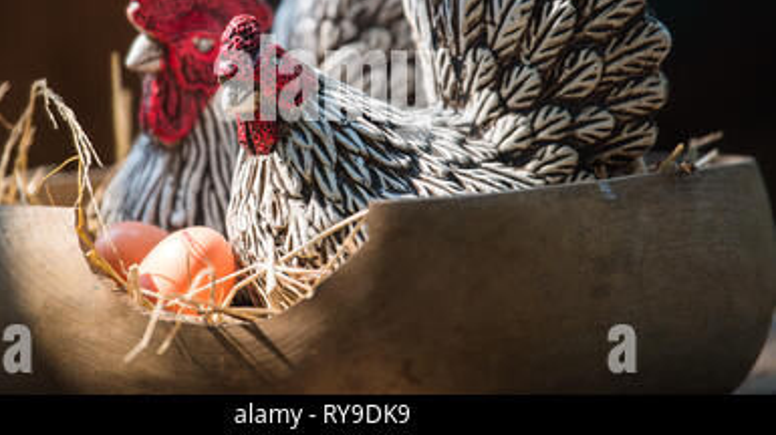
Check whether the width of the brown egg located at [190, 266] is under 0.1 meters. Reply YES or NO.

YES

